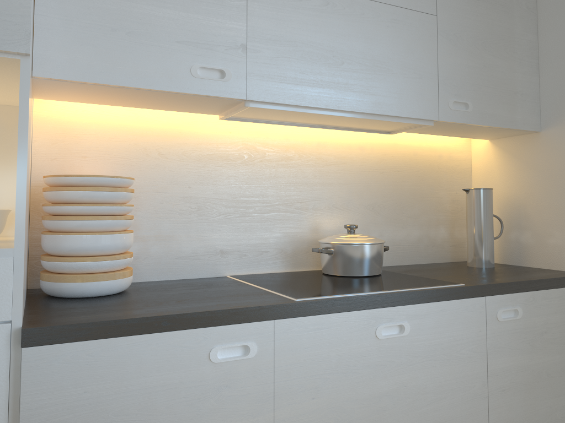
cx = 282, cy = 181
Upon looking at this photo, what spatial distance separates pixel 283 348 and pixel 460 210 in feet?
4.82

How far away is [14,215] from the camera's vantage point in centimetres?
156

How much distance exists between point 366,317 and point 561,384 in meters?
0.95

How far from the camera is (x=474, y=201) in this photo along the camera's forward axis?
7.20 ft

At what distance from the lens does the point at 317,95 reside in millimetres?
1647

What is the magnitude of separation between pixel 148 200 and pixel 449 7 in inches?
54.8

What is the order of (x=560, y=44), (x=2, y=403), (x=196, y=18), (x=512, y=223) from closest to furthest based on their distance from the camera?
(x=2, y=403)
(x=196, y=18)
(x=560, y=44)
(x=512, y=223)

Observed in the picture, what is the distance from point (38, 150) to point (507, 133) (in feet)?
6.27

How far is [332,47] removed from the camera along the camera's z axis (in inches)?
66.3

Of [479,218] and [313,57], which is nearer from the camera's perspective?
[313,57]

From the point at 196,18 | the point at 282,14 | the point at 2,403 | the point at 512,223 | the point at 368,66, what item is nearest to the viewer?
the point at 2,403

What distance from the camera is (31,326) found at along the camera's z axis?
3.49 ft

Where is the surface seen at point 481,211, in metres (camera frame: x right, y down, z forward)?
(0.89, 0.14, 2.18)

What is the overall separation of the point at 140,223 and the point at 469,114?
1.34 m

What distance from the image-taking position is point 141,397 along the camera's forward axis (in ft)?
3.77

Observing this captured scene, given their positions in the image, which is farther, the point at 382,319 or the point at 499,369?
the point at 499,369

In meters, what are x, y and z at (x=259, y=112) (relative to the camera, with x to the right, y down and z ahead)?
(-0.08, -0.24, 1.68)

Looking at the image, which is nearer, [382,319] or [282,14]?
[382,319]

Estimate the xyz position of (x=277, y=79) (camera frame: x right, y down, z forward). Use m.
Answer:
(-0.02, -0.33, 1.58)

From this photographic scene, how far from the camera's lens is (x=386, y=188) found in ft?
7.36

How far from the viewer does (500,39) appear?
207 centimetres

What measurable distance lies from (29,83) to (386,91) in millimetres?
1173

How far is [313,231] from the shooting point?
2.06m
